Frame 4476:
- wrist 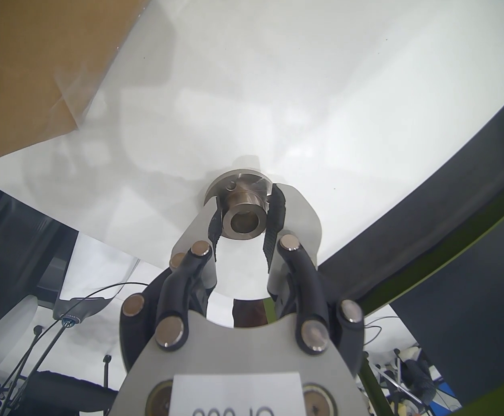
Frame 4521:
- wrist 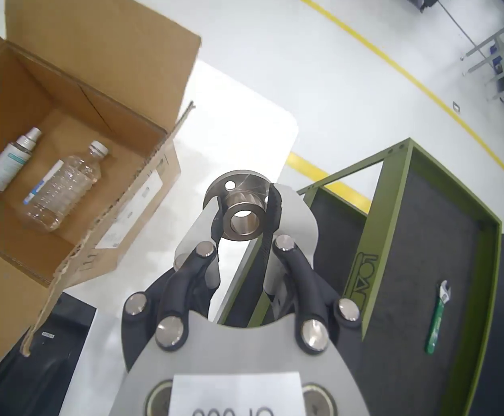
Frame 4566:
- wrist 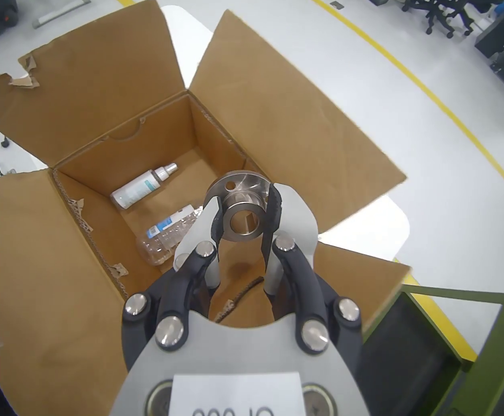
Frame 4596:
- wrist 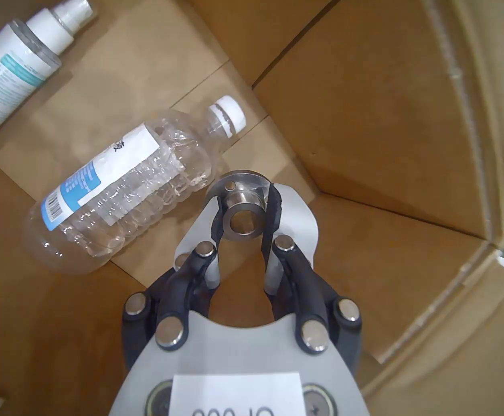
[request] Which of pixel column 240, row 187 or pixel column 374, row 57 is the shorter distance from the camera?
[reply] Pixel column 374, row 57 is closest.
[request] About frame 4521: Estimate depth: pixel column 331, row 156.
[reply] Roughly 1.30 m from the viewpoint.
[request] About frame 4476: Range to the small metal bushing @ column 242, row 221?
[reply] 0.13 m or so.
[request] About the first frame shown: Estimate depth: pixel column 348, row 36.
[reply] 0.10 m, roughly.
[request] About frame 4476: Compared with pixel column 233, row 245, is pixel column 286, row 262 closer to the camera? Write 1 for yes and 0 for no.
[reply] 1
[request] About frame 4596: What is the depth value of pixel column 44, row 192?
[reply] Close to 0.16 m.
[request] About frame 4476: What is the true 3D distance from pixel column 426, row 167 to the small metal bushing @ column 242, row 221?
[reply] Somewhere around 0.15 m.
